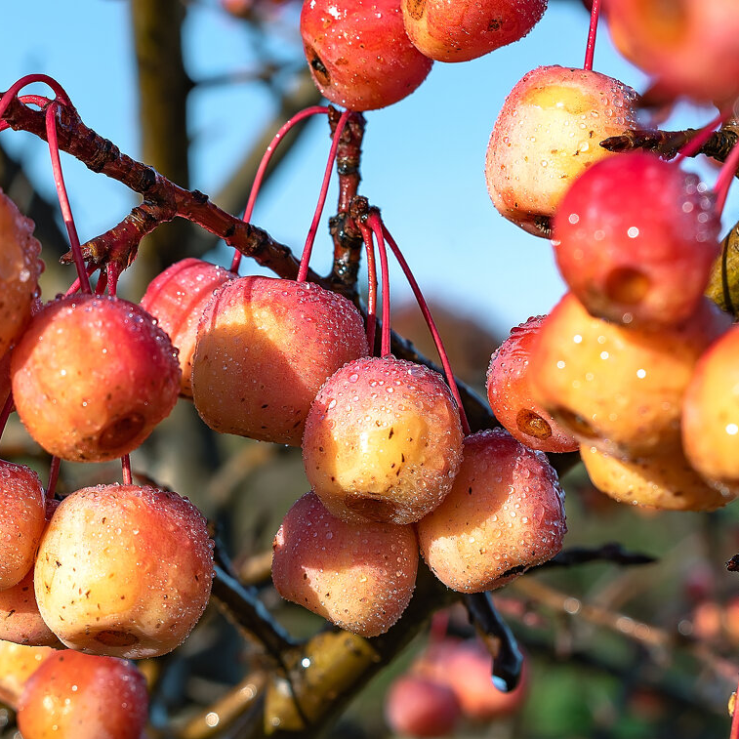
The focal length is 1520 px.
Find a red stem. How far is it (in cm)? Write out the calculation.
Location: (426, 317)
Edges: (374, 212), (470, 432)
Span in the image = √((470 − 374)² + (432 − 212)²) = 240 px
Real span ≈ 3.9 cm
Depth = focal length × real span / span in the image = 1520 × 3.9 / 240 = 24.7 cm
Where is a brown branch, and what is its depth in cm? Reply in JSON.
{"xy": [147, 183], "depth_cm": 22.6}
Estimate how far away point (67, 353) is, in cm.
20.0
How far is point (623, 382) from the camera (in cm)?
18.1
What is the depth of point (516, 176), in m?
0.22
